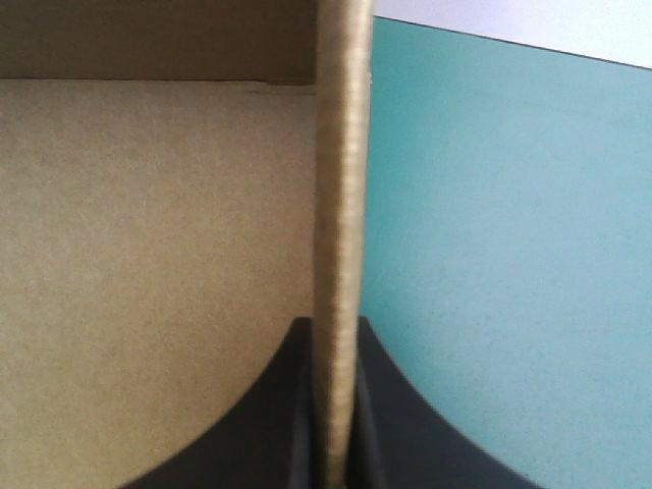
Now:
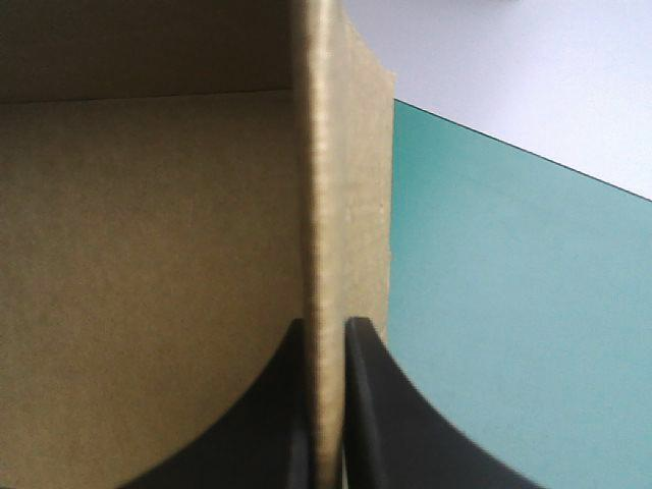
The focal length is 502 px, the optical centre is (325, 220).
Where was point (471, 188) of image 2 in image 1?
[403, 84]
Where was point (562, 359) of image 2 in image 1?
[504, 239]
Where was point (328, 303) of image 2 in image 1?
moved
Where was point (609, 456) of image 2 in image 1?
[556, 326]
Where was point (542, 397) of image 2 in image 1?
[485, 280]
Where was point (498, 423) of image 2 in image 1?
[442, 311]
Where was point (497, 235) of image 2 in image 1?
[433, 128]
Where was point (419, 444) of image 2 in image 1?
on the gripper
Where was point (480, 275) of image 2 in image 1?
[417, 172]
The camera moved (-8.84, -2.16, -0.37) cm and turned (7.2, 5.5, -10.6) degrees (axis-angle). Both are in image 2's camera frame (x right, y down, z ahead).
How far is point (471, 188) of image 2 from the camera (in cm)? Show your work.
Match in image 1: (403, 84)
Lens distortion: small
Without the rotation = (403, 84) rotated by (-7.2, -5.5, 10.6) degrees = (370, 162)
Shift in x = 370 - 471 = -101 px
Pixels from centre = 370 - 325 = 45 px
Depth = (focal length * move right - pixels from centre * move ahead) / shift = (502 * (-8.84) - 45 * (-0.37)) / (-101) = (-4437.68 - (-16.65)) / (-101) = -4421.03 / (-101) = 43.8 cm
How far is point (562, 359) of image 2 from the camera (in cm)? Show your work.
Match in image 1: (504, 239)
Lens distortion: small
Without the rotation = (504, 239) rotated by (-7.2, -5.5, 10.6) degrees = (442, 329)
Shift in x = 442 - 562 = -120 px
Pixels from centre = 442 - 325 = 117 px
Depth = (focal length * move right - pixels from centre * move ahead) / shift = (502 * (-8.84) - 117 * (-0.37)) / (-120) = (-4437.68 - (-43.29)) / (-120) = -4394.39 / (-120) = 36.6 cm
